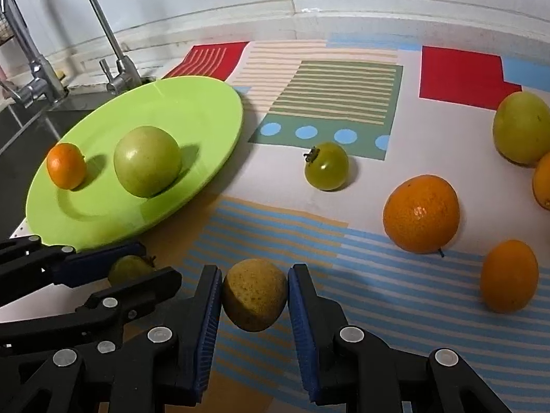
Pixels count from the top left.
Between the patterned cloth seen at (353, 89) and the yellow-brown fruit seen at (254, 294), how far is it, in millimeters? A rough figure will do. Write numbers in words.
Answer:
two hundred twenty-three millimetres
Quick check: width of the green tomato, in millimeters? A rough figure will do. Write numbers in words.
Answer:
twenty-seven millimetres
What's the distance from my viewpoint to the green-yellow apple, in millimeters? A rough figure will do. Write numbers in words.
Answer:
one hundred forty-five millimetres
